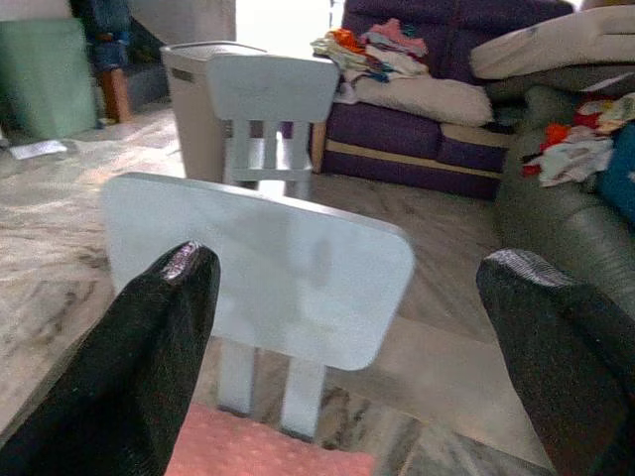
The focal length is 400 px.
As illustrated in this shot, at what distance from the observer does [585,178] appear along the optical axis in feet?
3.385

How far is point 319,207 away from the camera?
424 millimetres

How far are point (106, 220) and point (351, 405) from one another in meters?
0.704

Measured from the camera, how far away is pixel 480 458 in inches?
33.95

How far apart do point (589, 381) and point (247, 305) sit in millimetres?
423

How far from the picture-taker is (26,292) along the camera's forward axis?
113.9 cm

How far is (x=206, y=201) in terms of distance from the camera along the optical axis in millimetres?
434

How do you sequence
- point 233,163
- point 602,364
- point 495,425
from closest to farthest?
point 602,364 → point 495,425 → point 233,163

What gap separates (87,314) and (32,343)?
13.5cm

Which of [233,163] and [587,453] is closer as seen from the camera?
[587,453]

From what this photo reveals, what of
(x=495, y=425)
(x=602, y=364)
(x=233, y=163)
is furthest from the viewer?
(x=233, y=163)

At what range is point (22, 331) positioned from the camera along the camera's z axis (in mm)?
1027

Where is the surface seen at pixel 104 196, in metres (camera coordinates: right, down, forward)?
(-0.243, -0.044, 0.457)

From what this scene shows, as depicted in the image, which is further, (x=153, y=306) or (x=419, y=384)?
(x=419, y=384)

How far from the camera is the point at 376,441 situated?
0.875 m

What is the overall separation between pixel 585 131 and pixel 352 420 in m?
1.067

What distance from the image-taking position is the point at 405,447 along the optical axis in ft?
2.855

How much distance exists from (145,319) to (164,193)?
1.328 ft

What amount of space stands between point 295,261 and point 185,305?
0.358 metres

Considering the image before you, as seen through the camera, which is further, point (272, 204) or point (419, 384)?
point (419, 384)

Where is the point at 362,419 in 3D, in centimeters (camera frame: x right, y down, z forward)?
(9.8, 41.6, 91.2)

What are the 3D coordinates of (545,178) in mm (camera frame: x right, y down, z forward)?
(635, -161, 1134)

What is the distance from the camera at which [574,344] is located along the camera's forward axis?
68 mm
